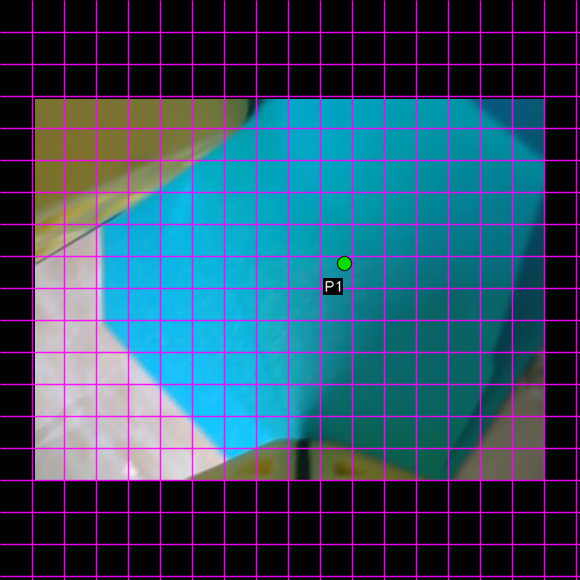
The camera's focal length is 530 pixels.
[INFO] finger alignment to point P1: Right by 0.5 cm and up by 4.1 cm.
